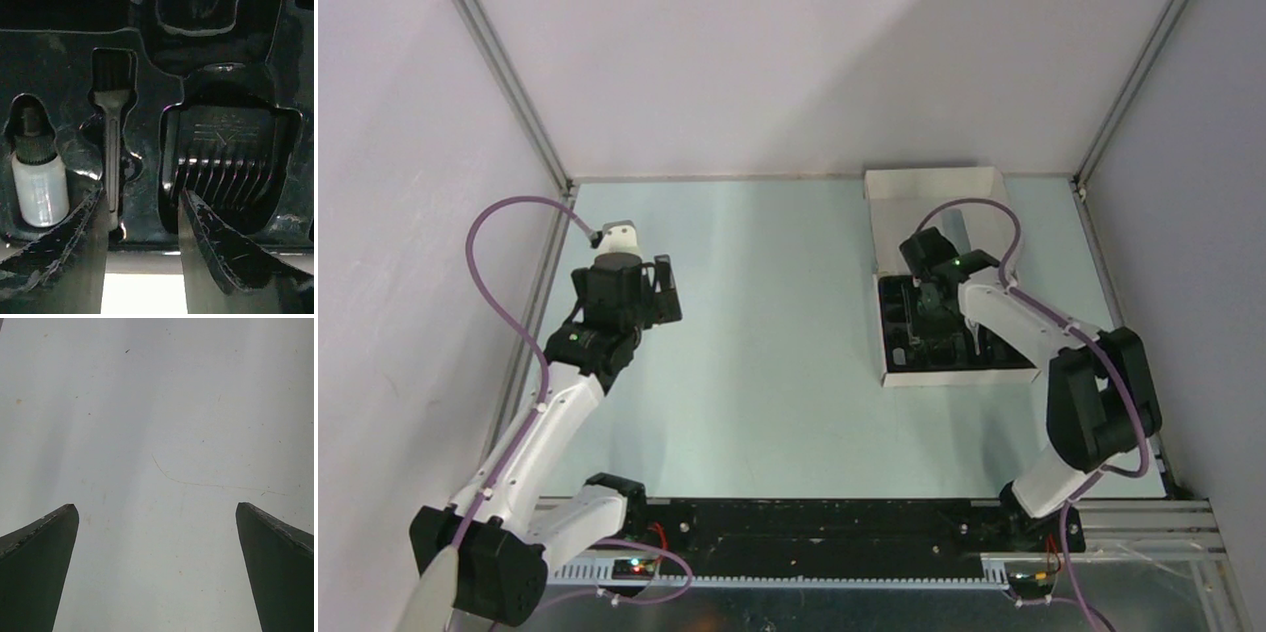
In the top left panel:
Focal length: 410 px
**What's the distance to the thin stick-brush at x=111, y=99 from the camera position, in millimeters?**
145

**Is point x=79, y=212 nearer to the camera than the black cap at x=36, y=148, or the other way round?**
point x=79, y=212

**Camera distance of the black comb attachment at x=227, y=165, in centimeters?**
16.9

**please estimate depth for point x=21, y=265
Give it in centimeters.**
7.9

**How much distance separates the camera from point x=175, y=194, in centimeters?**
17.2

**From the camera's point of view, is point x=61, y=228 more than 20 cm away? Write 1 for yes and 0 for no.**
0

